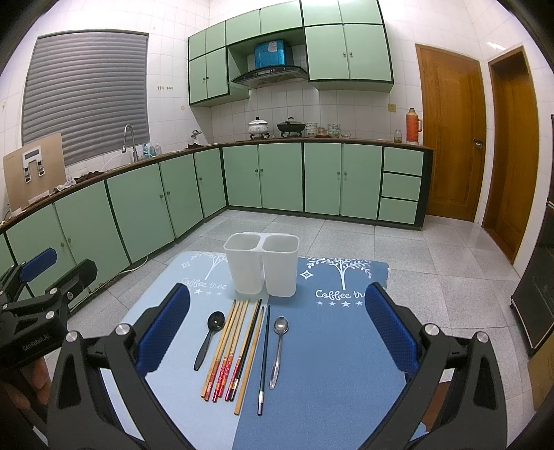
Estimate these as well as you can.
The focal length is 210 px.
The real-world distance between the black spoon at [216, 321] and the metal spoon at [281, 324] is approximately 13.0 cm.
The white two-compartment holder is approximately 14.4 cm in width.
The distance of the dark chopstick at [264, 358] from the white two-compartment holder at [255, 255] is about 19.9 cm.
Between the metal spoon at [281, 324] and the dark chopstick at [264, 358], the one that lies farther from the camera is the metal spoon.
